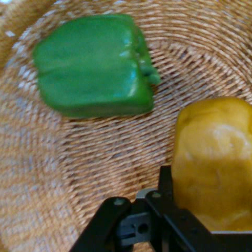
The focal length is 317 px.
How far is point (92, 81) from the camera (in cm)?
20.4
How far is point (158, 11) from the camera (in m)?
0.243
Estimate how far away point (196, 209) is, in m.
0.166
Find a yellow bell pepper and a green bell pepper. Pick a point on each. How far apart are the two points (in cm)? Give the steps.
Yellow bell pepper: pixel (218, 147), depth ≈ 15.4 cm
Green bell pepper: pixel (94, 65), depth ≈ 20.3 cm
Offset in the image plane ≈ 8.5 cm
Depth offset = 20.3 - 15.4 = 4.9 cm
Straight-line distance = √(offset in the image plane² + depth offset²) = √(8.5² + 4.9²) = 9.8 cm
